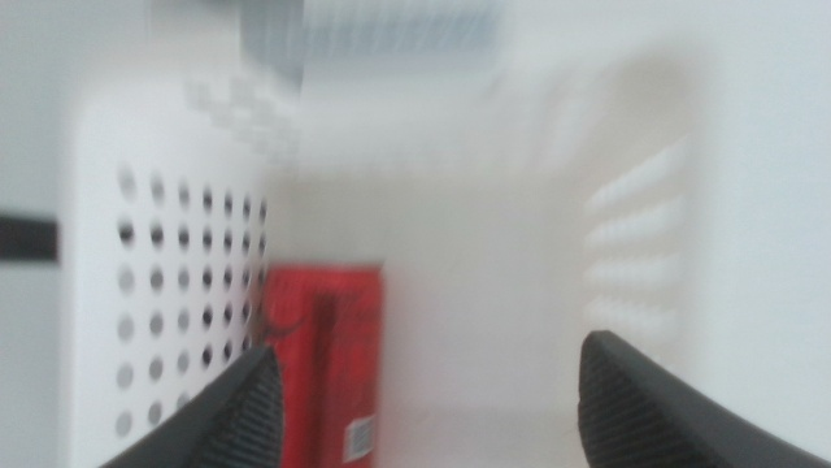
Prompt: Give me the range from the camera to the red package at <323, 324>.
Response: roughly 9.5 in

